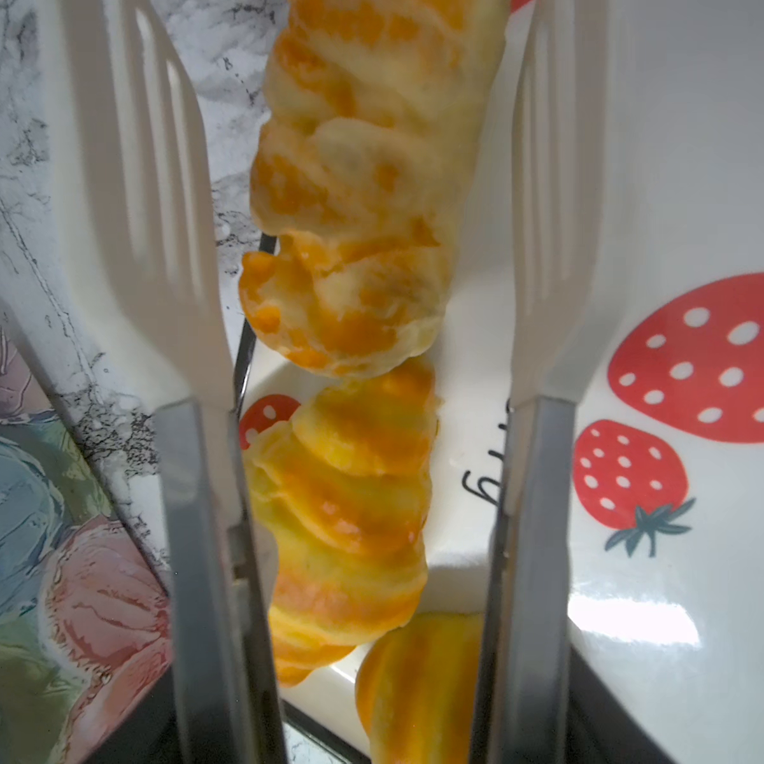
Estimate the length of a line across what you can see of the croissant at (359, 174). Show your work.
Actual size ≈ 5.4 cm
Edge pixels: (257, 152), (464, 198)
Apparent size = sqrt((464 - 257)^2 + (198 - 152)^2) = 212 px
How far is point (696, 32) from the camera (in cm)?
11.4
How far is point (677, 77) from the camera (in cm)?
11.7
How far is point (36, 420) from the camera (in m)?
0.213
